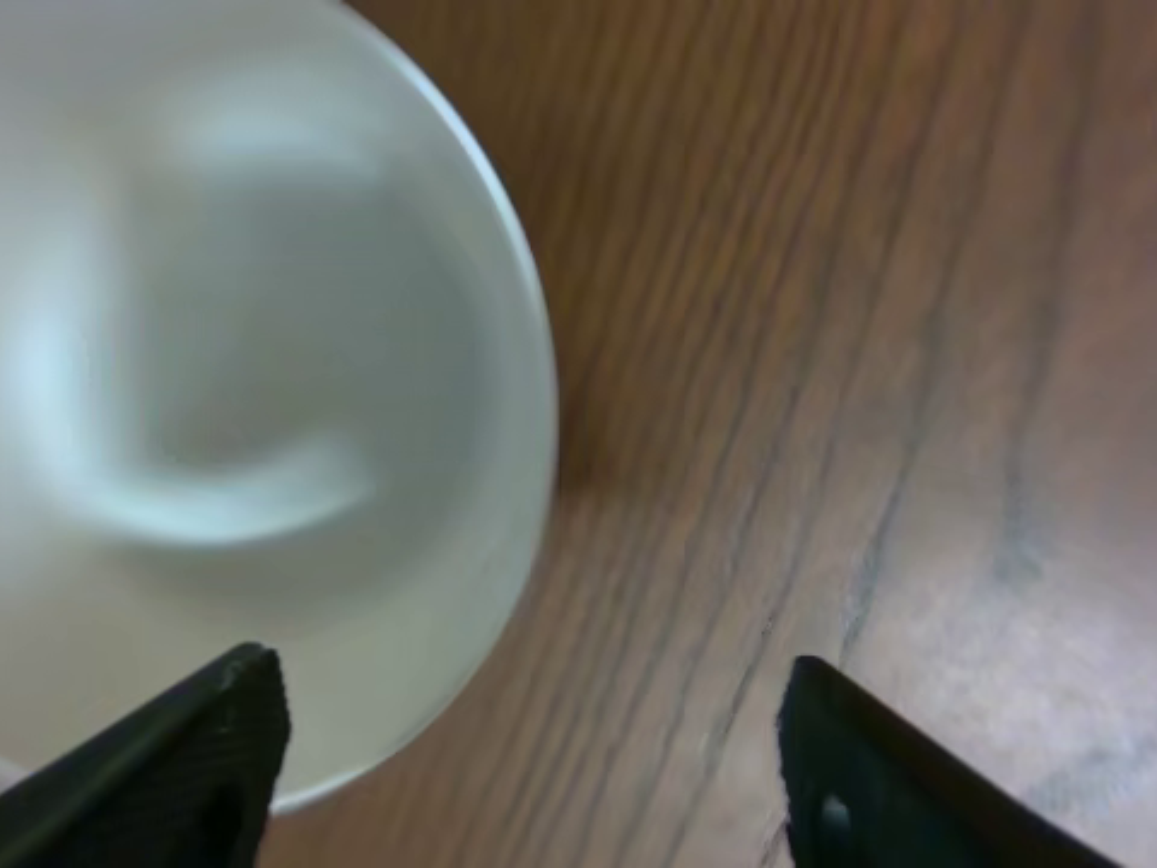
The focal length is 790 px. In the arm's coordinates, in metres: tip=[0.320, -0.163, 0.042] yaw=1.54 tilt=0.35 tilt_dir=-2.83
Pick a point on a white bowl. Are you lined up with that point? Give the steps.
White bowl: at (157, 399)
Spot straight below the gripper: (559, 588)
Gap right in the picture ≈ -0.076 m
Gap up in the picture ≈ 0.036 m
Picture right, in the arm's axes = (cos(yaw), sin(yaw)) = (cos(1.54), sin(1.54)) = (0.031, 1.000)
Picture up, in the arm's axes = (-sin(yaw), cos(yaw)) = (-1.000, 0.031)
Move = gap right * picture right + gap up * picture up = -0.076 * (0.031, 1.000) + 0.036 * (-1.000, 0.031) = (-0.038, -0.075) m
Target = tip + move = (0.320, -0.163) + (-0.038, -0.075) = (0.282, -0.238) m
Length of the move = sqrt((-0.038)^2 + (-0.075)^2) = 0.084 m
Lined up (within 0.02 m)? 0.084 >= 0.02, so no
